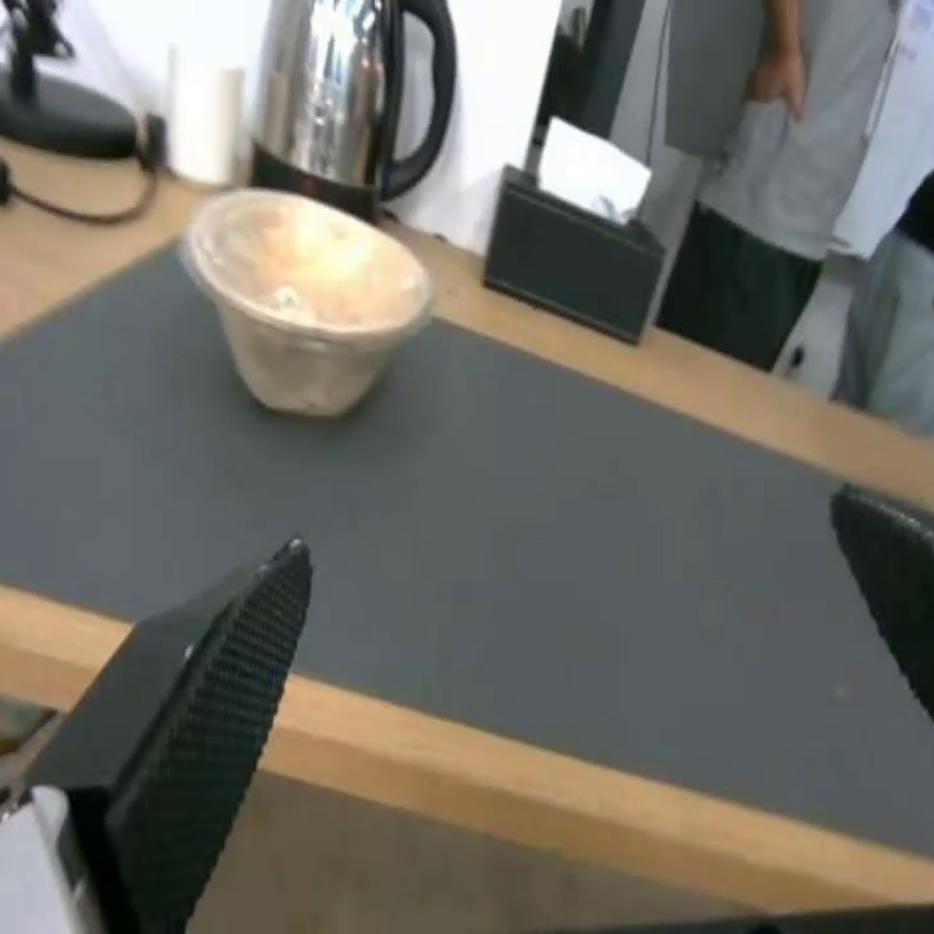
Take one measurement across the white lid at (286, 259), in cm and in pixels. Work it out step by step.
Real size ≈ 13.4 cm
Edges: (192, 222), (424, 315)
Size in the image = √((424 - 192)² + (315 - 222)²) = 250 px
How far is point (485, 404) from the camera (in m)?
0.472
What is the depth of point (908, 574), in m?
0.098
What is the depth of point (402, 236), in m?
0.774
